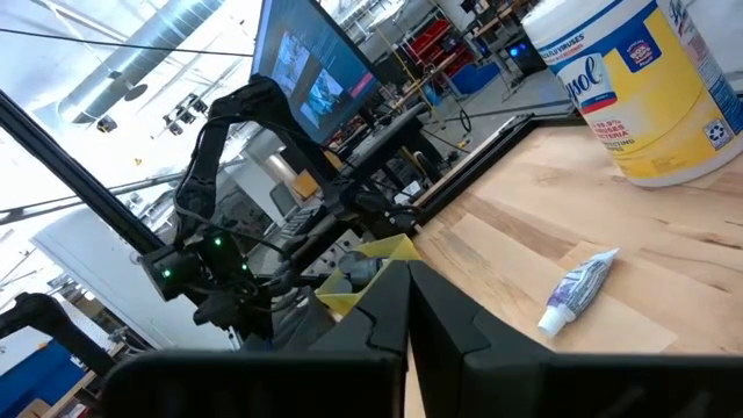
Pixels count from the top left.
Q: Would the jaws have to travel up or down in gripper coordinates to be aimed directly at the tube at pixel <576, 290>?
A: down
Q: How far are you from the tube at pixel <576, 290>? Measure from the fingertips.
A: 276 mm
